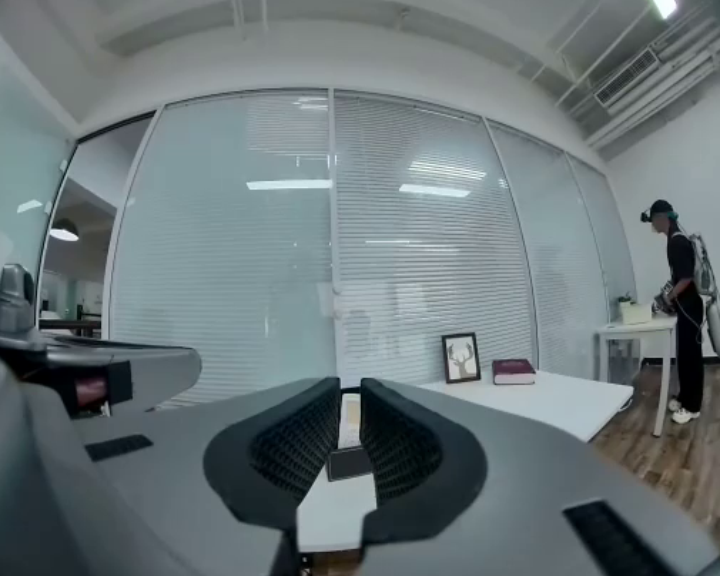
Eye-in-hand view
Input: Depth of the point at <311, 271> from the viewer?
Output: 883 millimetres
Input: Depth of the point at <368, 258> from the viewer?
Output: 933 millimetres
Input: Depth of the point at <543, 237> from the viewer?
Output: 1162 millimetres
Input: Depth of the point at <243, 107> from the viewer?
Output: 935 millimetres
